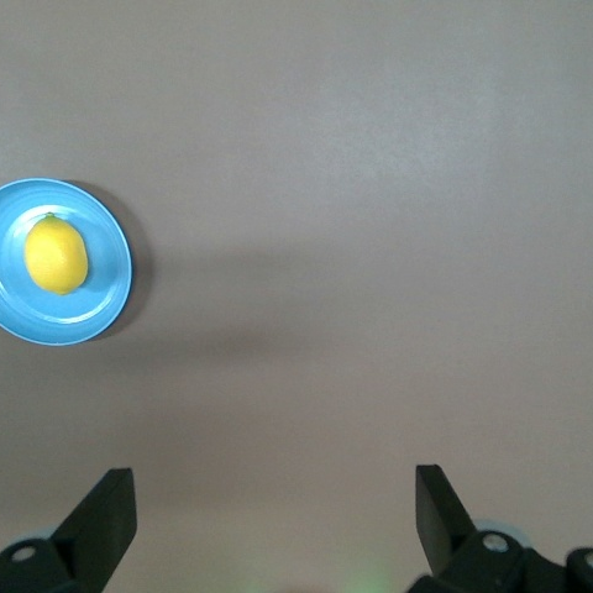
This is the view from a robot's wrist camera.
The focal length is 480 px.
Is the lemon small enough across to fit a 0.038m opening? Yes or no?
Answer:
no
How far away does the blue plate sit from the point where this was shot?
Answer:
0.575m
Checking: how far is the lemon from my camera right now?
Answer:
0.514m
